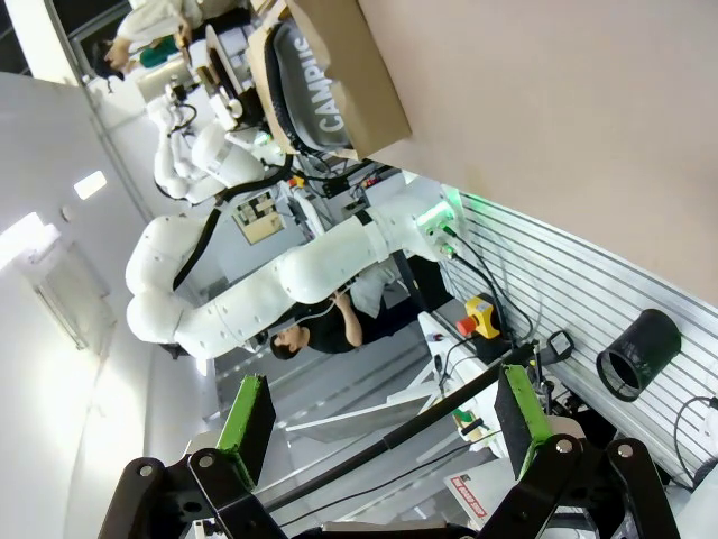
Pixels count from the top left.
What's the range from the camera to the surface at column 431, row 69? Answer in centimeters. The estimated depth of the surface at column 431, row 69 from the camera is 39.9 centimeters.
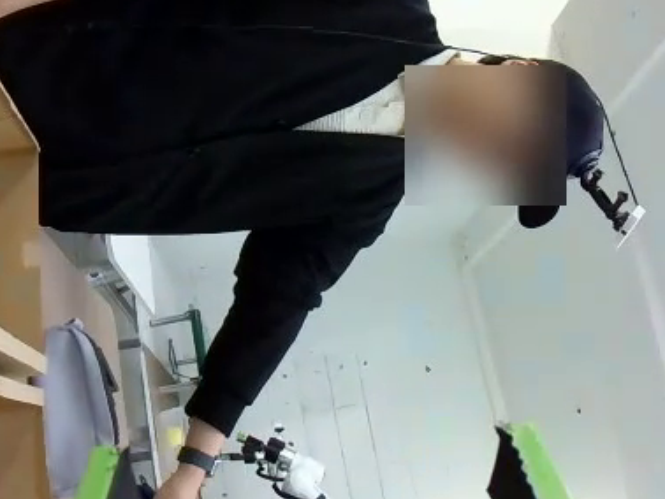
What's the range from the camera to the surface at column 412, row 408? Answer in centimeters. The estimated depth of the surface at column 412, row 408 from the camera is 384.3 centimeters.
